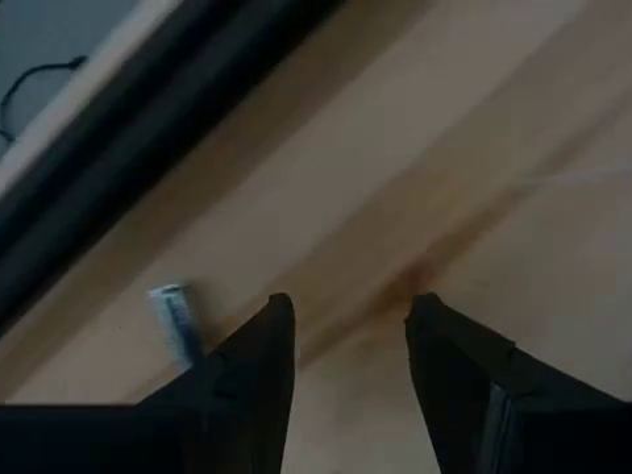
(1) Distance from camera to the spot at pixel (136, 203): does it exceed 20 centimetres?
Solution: No
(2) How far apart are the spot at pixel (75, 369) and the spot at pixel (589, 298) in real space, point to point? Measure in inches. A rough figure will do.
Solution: 6 inches
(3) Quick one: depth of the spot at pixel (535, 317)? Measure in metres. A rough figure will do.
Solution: 0.10 metres
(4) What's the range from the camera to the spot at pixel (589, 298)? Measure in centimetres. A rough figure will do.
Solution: 10 centimetres
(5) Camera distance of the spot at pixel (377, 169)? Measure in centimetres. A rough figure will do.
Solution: 11 centimetres
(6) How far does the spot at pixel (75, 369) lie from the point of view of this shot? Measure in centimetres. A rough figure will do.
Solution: 13 centimetres
